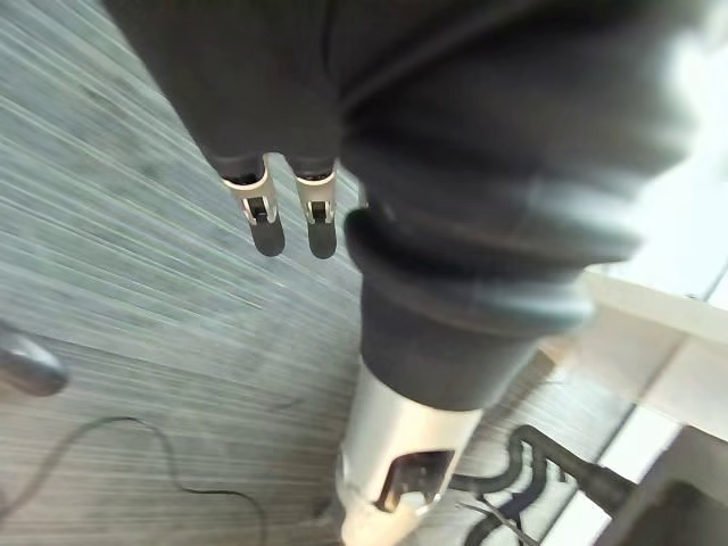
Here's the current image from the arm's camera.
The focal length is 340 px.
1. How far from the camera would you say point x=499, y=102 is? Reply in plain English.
The range from the camera to point x=499, y=102 is 4.3 cm.
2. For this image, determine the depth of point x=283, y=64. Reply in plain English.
In camera coordinates, point x=283, y=64 has a depth of 6.1 cm.
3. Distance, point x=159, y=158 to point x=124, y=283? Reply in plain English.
Taking depth into account, point x=159, y=158 and point x=124, y=283 are 19.8 cm apart.
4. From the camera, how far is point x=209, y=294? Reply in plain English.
From the lens, point x=209, y=294 is about 60.0 cm away.
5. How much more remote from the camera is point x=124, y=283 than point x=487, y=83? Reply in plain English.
The offset in depth of point x=124, y=283 relative to point x=487, y=83 is 48.6 cm.
